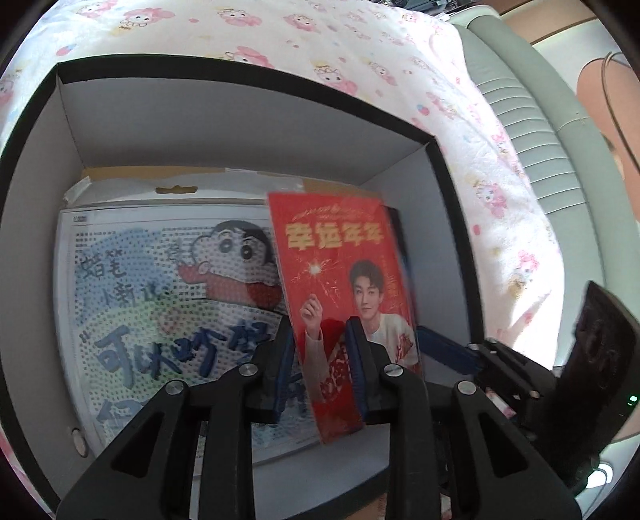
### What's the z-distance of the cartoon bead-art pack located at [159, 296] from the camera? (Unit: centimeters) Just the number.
11

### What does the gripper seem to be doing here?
It seems to be reaching into a grey box to pick up a red packet or put it down.

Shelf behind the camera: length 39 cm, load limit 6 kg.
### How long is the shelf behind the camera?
The shelf behind the camera is 39 cm long.

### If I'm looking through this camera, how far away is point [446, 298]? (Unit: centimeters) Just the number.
19

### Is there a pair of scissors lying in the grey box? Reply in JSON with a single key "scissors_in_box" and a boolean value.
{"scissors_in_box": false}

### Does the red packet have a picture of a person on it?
Yes, a smiling person.

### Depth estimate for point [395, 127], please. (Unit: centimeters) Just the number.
16

